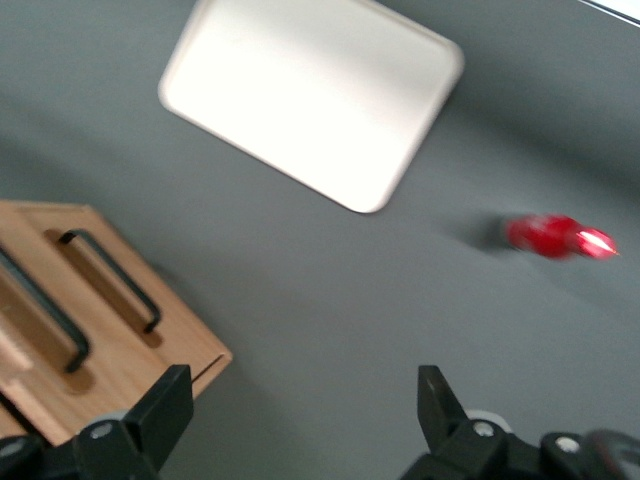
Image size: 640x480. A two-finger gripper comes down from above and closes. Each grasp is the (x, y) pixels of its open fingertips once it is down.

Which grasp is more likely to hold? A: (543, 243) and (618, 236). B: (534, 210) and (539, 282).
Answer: A

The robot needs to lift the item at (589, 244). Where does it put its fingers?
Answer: [[570, 264], [578, 214]]

